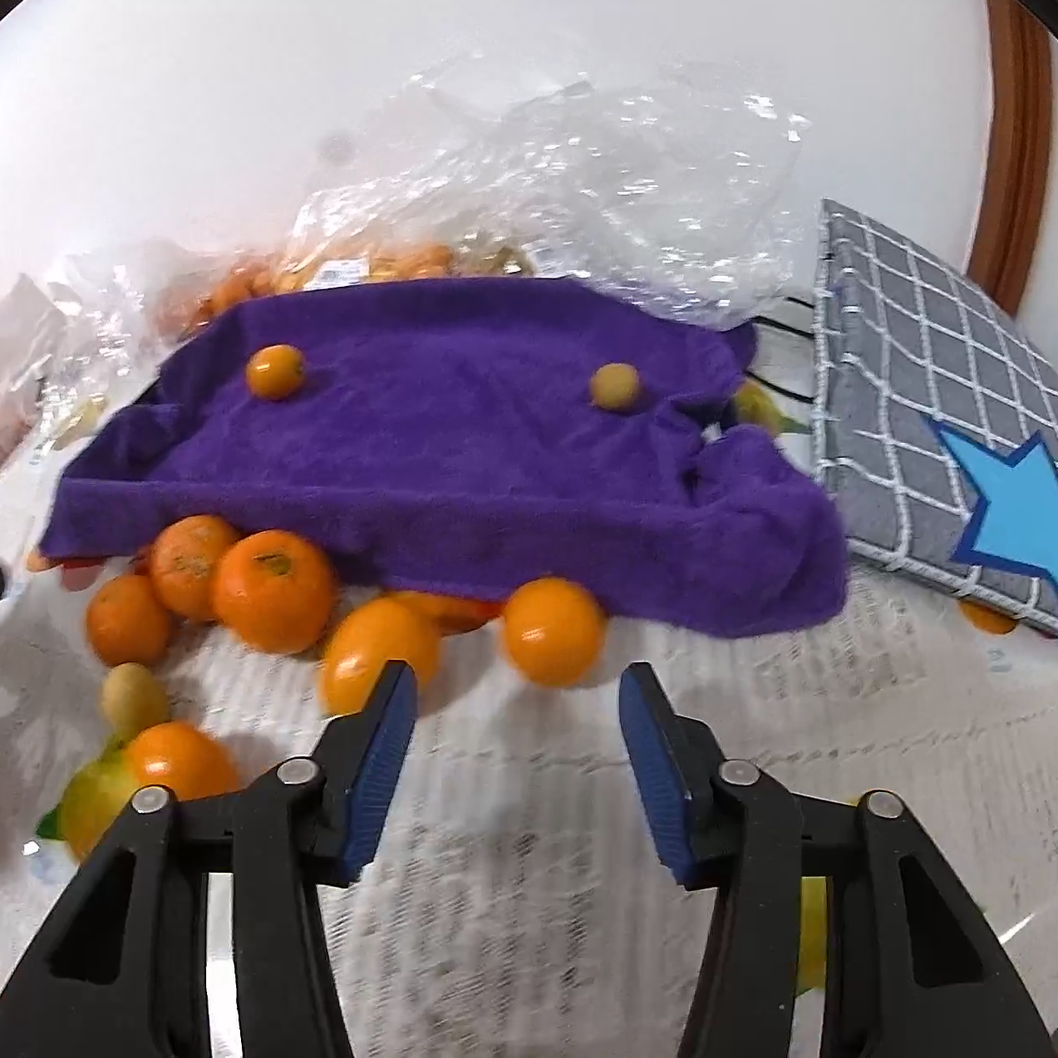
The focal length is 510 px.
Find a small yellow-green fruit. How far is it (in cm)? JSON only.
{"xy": [614, 386], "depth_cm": 23.3}
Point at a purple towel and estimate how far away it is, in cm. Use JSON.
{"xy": [442, 452], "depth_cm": 23.0}
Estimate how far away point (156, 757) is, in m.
0.12
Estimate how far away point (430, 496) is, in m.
0.16
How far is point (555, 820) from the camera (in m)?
0.13
